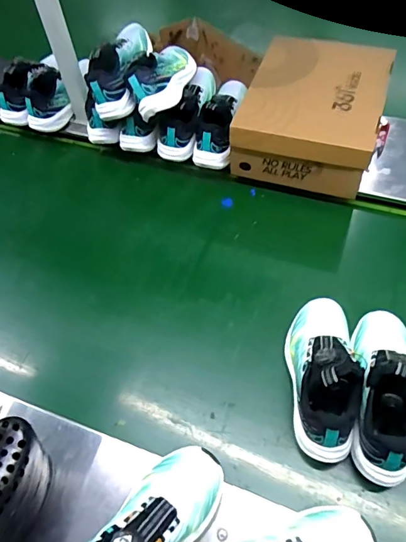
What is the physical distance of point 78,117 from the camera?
1.003m

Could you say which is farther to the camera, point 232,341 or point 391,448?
point 232,341

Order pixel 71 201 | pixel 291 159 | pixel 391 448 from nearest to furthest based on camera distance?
pixel 391 448 → pixel 291 159 → pixel 71 201

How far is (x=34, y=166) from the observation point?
3.193 ft

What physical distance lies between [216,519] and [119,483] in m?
0.134

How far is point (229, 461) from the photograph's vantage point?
0.598m

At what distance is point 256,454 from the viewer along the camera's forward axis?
0.607 meters

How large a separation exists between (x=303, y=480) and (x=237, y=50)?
1520 mm

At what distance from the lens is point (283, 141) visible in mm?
763

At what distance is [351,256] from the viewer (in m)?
0.788

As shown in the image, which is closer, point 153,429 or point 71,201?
point 153,429

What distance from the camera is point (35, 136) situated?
1.030 metres

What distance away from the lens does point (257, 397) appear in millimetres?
653

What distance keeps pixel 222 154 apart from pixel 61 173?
0.364 m

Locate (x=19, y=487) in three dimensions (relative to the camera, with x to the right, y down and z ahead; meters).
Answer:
(-0.201, 0.238, 0.477)

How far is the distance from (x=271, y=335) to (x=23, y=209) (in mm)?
547

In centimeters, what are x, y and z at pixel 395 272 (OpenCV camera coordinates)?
(33.4, 0.3, 75.2)

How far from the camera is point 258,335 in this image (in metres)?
0.701

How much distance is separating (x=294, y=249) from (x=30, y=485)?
1.837 feet

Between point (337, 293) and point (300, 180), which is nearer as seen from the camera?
point (337, 293)

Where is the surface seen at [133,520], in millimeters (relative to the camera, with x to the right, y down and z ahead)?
(-76, 273, 475)

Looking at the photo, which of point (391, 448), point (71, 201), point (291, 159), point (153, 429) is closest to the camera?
point (391, 448)
